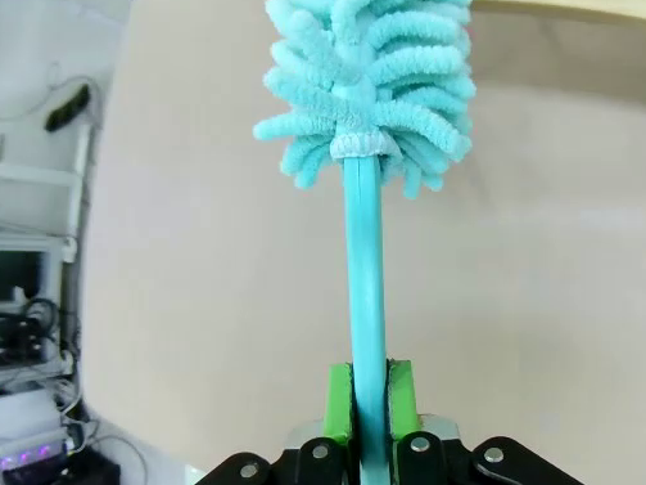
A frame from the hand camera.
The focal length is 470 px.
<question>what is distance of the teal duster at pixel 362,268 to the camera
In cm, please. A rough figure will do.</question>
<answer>13 cm</answer>
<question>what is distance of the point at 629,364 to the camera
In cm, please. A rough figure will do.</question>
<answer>28 cm</answer>
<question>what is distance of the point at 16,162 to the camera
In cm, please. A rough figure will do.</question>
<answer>217 cm</answer>
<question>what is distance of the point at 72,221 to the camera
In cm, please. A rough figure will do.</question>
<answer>184 cm</answer>
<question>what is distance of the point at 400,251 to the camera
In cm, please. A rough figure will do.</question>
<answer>36 cm</answer>
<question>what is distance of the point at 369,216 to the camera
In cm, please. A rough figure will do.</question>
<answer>13 cm</answer>
